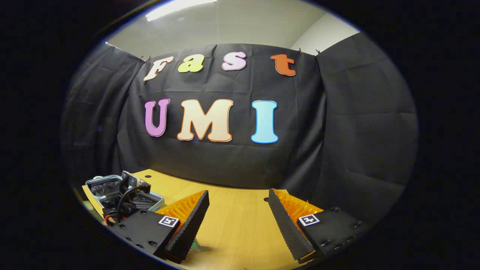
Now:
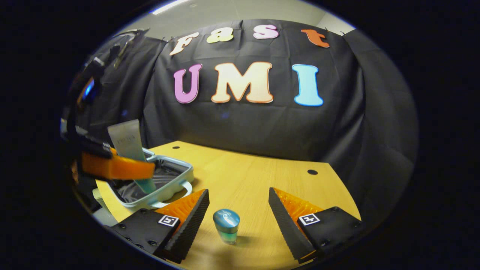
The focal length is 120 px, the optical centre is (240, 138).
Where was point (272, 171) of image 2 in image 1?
[231, 202]
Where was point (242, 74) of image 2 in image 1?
[205, 113]
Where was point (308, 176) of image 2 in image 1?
[263, 204]
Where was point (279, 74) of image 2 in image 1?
[239, 111]
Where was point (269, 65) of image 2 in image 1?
[230, 103]
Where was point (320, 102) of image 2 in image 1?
[275, 138]
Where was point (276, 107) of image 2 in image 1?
[234, 145]
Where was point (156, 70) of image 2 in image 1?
[130, 95]
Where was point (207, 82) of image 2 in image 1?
[174, 118]
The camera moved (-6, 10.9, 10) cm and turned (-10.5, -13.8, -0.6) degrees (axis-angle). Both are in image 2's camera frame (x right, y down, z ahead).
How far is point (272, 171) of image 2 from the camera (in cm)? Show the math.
In image 1: (231, 202)
Lens distortion: too large to triangulate
Depth by eye ≈ 54.1 cm
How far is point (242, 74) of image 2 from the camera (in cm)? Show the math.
In image 1: (205, 113)
Lens distortion: too large to triangulate
Depth by eye ≈ 64.6 cm
